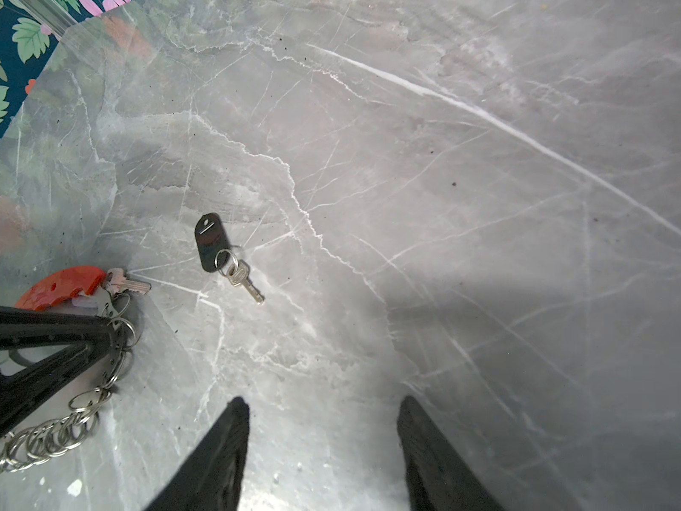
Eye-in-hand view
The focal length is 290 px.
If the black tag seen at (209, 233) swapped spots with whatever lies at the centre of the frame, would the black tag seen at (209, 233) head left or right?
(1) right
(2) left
1
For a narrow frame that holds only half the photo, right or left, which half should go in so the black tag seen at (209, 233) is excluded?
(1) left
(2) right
2
